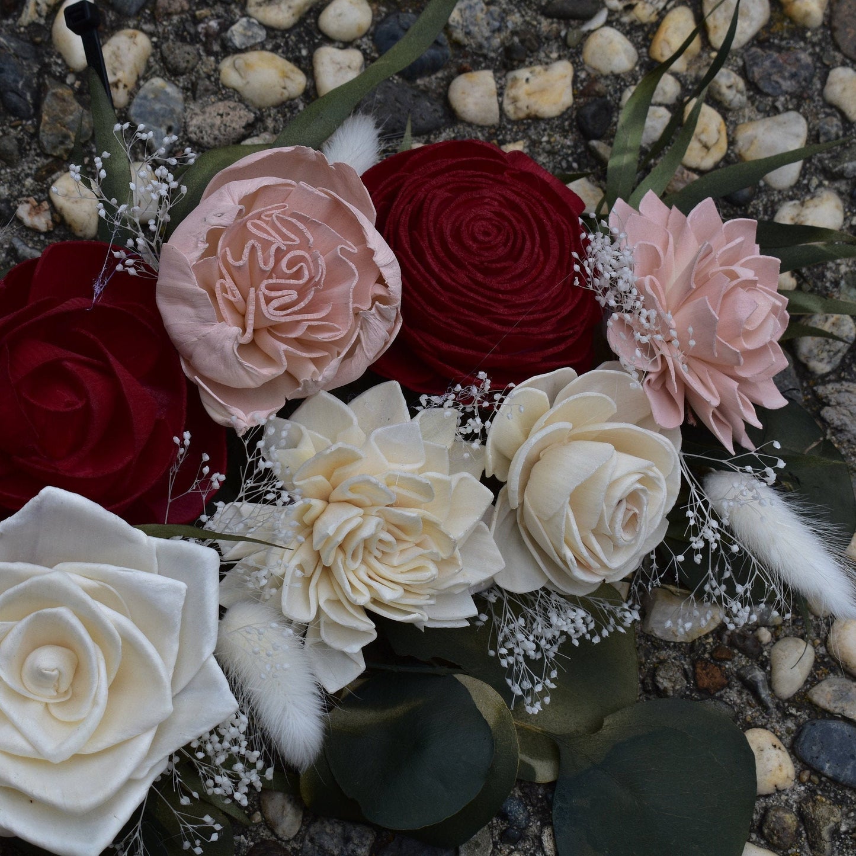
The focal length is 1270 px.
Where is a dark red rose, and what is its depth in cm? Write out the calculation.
Pixel: (482, 267)
Endpoints: (439, 144), (519, 380)
Size in the image = √((519 - 439)² + (380 - 144)²) = 249 px
Physical size ≈ 6.8 cm
Depth = focal length · physical size / size in the image = 1270 · 6.8 / 249 = 34.7 cm
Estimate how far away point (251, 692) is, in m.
0.33
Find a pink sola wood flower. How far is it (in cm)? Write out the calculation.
Pixel: (700, 317)
Endpoints: (654, 194), (731, 451)
Size in the image = √((731 - 654)² + (451 - 194)²) = 268 px
Physical size ≈ 7.5 cm
Depth = focal length · physical size / size in the image = 1270 · 7.5 / 268 = 35.5 cm
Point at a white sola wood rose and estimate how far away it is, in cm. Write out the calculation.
Pixel: (364, 525)
Endpoints: (307, 653), (423, 412)
Size in the image = √((423 - 307)² + (653 - 412)²) = 267 px
Physical size ≈ 6.9 cm
Depth = focal length · physical size / size in the image = 1270 · 6.9 / 267 = 32.8 cm
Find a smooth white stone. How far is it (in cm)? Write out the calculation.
Pixel: (262, 78)
Endpoints: (220, 69), (305, 87)
Size in the image = √((305 - 220)² + (87 - 69)²) = 87 px
Physical size ≈ 2.8 cm
Depth = focal length · physical size / size in the image = 1270 · 2.8 / 87 = 40.9 cm
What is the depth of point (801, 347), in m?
0.42
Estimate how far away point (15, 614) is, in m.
0.29
